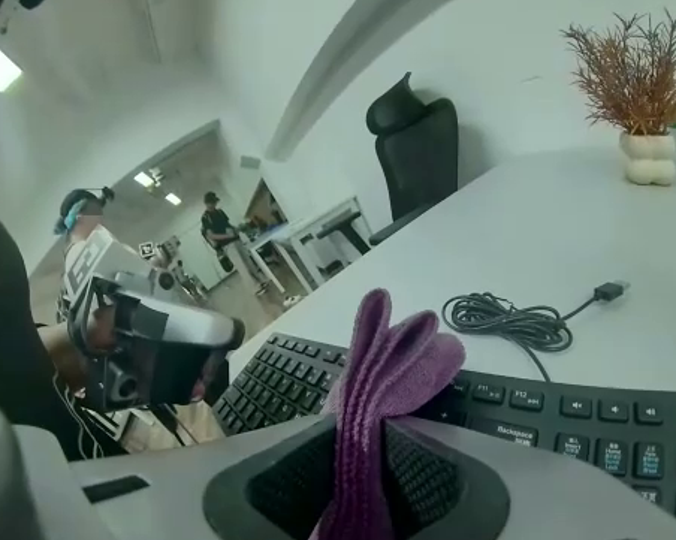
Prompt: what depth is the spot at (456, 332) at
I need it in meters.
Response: approx. 0.165 m

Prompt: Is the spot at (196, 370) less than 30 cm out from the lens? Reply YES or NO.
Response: YES

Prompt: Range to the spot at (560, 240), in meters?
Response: approx. 0.186 m

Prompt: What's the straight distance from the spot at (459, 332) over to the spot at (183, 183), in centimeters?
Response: approx. 506.5 cm

